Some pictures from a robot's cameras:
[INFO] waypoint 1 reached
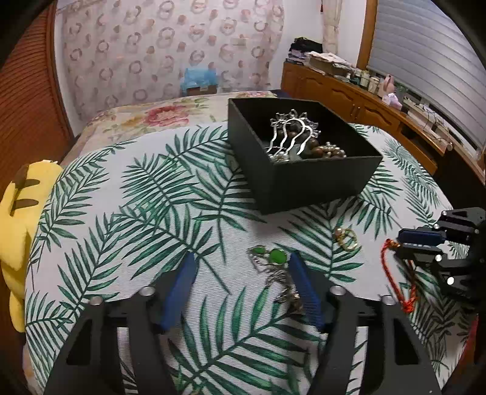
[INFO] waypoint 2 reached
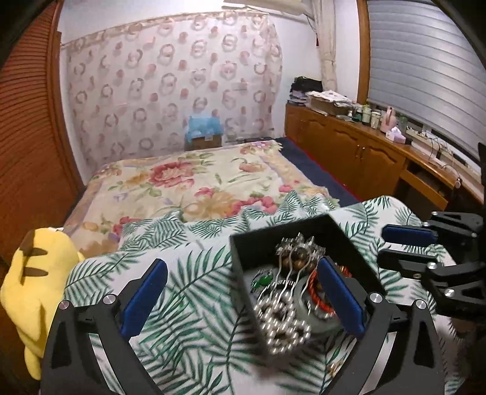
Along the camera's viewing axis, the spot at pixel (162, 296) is 187 mm out.
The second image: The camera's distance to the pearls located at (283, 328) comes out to 141 mm.
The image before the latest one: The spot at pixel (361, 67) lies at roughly 1165 mm from the camera.
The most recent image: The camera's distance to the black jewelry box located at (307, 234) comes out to 218 mm.
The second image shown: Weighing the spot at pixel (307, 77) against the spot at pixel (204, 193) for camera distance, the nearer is the spot at pixel (204, 193).
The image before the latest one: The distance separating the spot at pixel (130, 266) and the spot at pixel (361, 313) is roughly 151 mm.
